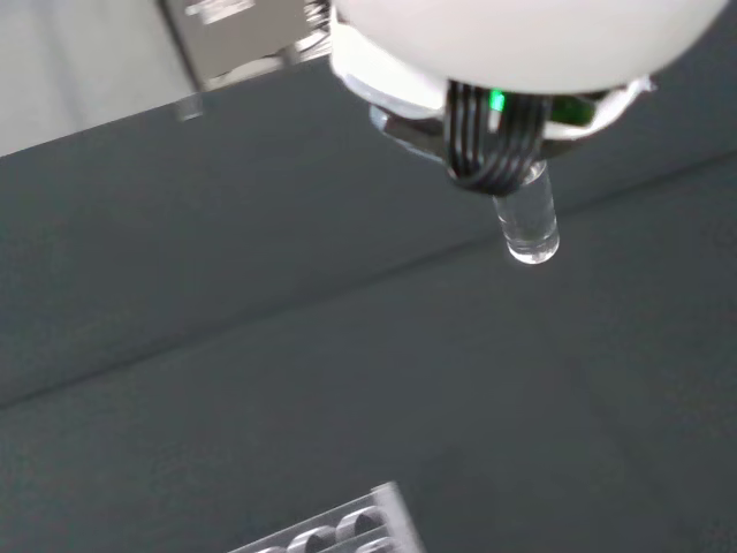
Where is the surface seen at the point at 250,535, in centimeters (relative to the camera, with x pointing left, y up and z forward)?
(6.8, -14.5, 39.9)

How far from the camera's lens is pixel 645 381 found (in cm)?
42.4

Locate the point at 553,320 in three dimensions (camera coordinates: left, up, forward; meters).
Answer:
(-0.120, -0.029, 0.466)

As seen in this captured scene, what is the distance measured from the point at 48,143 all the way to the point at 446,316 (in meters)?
0.473

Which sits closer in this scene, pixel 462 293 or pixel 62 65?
pixel 462 293

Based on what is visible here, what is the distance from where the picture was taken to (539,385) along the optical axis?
1.423ft

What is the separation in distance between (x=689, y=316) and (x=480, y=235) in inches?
6.07

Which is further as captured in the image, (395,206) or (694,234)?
(395,206)

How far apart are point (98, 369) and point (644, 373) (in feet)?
1.199

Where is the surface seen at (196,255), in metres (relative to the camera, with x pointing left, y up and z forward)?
(0.141, 0.018, 0.568)

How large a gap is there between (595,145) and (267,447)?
356 millimetres

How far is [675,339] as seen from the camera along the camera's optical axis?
17.36 inches

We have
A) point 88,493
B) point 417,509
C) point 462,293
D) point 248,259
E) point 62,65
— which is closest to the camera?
point 417,509

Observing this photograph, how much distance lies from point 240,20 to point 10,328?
0.938 meters

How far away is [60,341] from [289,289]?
0.570 ft

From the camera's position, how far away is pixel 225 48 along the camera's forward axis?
4.407 ft

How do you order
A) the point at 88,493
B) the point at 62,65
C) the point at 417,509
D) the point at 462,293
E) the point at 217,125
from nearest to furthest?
the point at 417,509
the point at 88,493
the point at 462,293
the point at 217,125
the point at 62,65

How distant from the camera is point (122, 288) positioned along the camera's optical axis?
554 mm

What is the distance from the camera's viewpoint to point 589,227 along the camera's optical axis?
0.518 m

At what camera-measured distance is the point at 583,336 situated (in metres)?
0.453

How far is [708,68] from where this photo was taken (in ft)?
2.051

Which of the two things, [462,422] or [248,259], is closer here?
[462,422]

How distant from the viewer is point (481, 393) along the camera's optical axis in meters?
0.437
